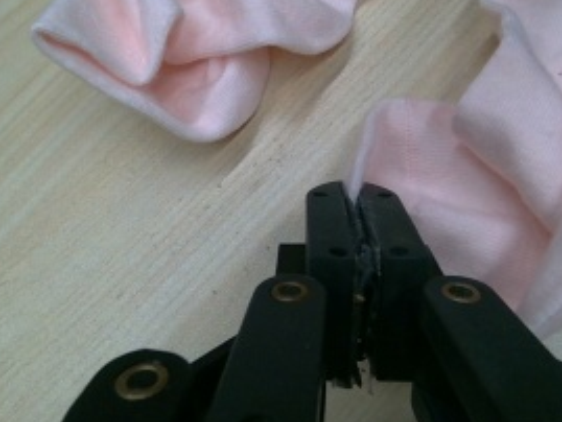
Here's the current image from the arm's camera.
Q: How far from the camera would you say the spot at (339, 366) is? Tell me briefly.
A: 7.8 centimetres from the camera.
Q: I want to know how far the spot at (435, 82) is from the camera. Tell me briefly.
A: Its depth is about 12.4 centimetres.
Q: 9.7 centimetres — is the spot at (47, 174) closer than that to the camera? Reply YES or NO.
A: NO
